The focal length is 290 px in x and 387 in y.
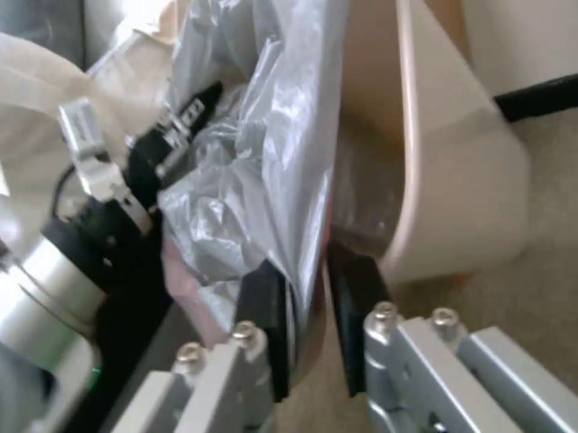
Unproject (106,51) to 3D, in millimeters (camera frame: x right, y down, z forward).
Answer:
(-389, -269, 619)

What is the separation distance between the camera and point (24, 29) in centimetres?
50.8

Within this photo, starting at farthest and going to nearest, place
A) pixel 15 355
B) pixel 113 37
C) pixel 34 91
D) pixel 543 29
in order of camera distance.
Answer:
pixel 113 37 > pixel 543 29 > pixel 34 91 > pixel 15 355

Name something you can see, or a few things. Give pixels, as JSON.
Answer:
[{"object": "cream trash can", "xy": [445, 181]}]

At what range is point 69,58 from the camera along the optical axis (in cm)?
57.1

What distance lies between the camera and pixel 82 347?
0.726 ft

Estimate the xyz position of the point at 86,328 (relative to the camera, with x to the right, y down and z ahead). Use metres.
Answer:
(-0.159, 0.065, 0.228)

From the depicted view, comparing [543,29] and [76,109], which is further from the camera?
[543,29]

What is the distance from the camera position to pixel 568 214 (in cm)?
43.3

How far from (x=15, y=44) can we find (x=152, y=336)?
39.0 centimetres

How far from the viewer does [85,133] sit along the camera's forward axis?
0.243 m

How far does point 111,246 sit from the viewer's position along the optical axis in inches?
9.27

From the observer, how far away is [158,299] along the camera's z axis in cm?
55.9

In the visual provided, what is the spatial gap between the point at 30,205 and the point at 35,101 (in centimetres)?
10.6

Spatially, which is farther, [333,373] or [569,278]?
[333,373]

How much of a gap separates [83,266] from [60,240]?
0.071ft

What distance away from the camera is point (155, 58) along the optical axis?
0.570 m

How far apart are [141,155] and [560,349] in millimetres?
507
